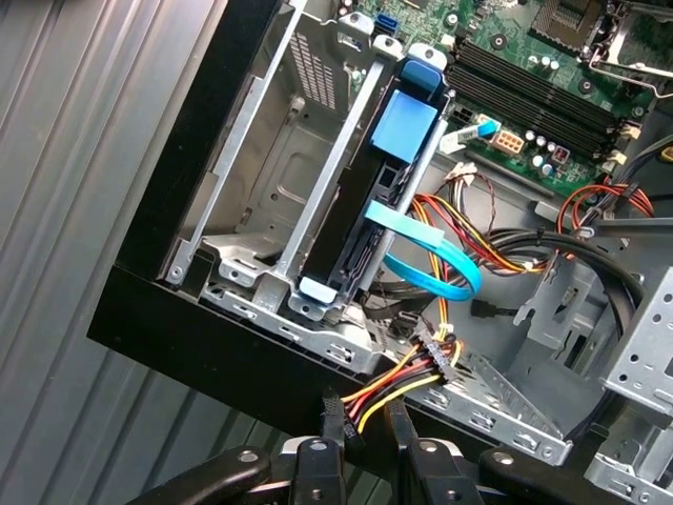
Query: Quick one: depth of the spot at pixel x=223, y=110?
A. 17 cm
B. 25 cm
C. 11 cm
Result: A
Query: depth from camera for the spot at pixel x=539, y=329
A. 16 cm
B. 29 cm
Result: B
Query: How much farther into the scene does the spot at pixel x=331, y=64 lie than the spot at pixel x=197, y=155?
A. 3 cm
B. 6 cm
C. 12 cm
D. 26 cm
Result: B
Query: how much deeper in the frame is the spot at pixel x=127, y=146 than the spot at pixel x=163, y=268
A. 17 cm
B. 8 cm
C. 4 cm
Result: A
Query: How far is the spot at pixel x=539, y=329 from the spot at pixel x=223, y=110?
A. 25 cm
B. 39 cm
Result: A
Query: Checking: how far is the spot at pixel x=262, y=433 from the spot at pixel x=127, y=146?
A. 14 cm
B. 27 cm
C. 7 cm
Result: B
